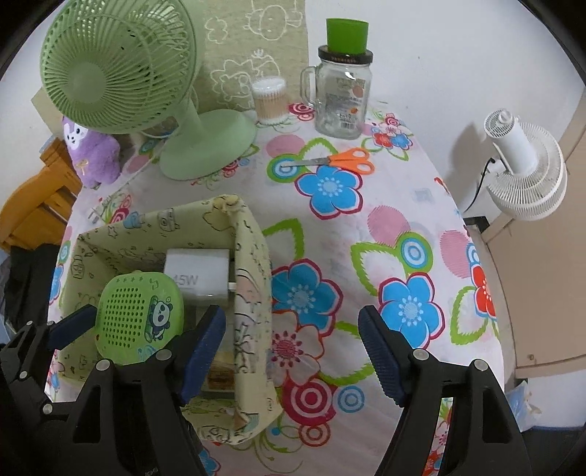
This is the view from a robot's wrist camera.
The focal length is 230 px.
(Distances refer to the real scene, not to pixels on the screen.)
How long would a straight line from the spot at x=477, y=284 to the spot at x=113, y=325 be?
A string stretched from the spot at x=477, y=284 to the spot at x=113, y=325 would measure 367 mm.
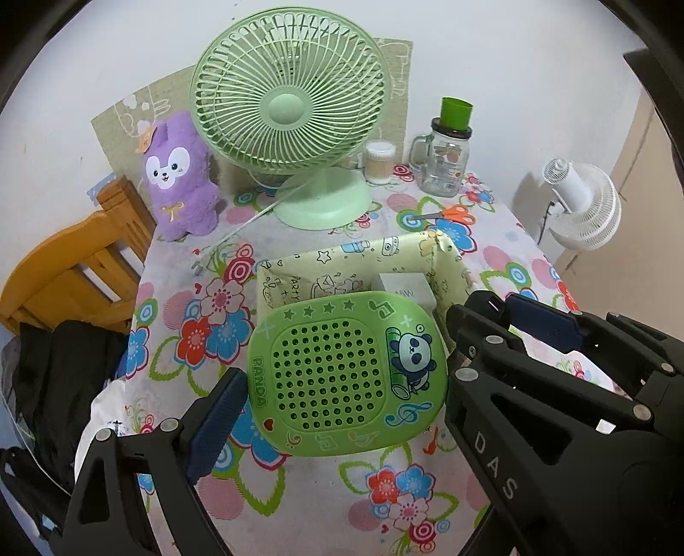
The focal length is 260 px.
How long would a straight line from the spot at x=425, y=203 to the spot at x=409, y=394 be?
A string stretched from the spot at x=425, y=203 to the spot at x=409, y=394 would measure 410 mm.
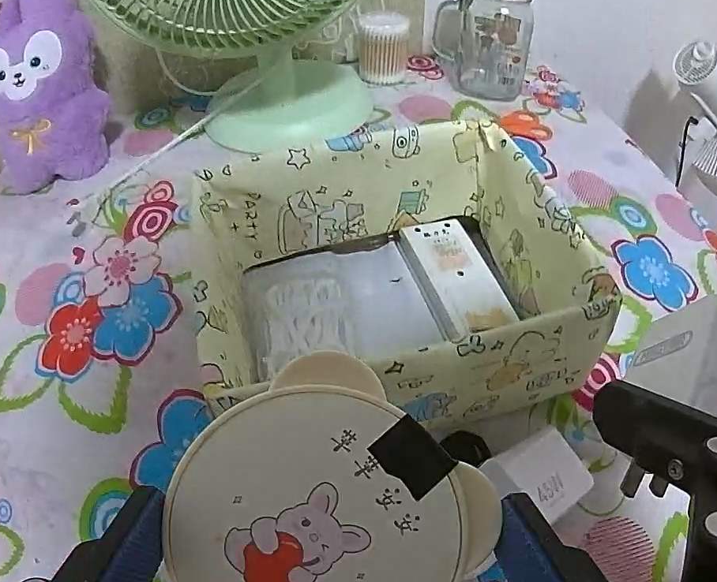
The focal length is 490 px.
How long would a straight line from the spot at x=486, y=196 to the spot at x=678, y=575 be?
A string stretched from the spot at x=486, y=196 to the spot at x=678, y=575 would measure 277 mm.
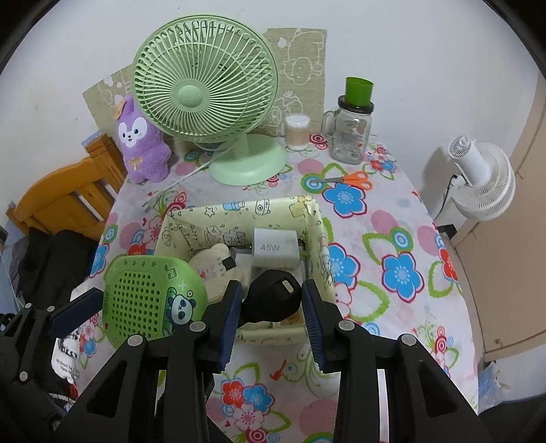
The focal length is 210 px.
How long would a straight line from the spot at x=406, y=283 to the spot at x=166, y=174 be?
A string stretched from the spot at x=406, y=283 to the spot at x=166, y=174 would measure 541 mm.
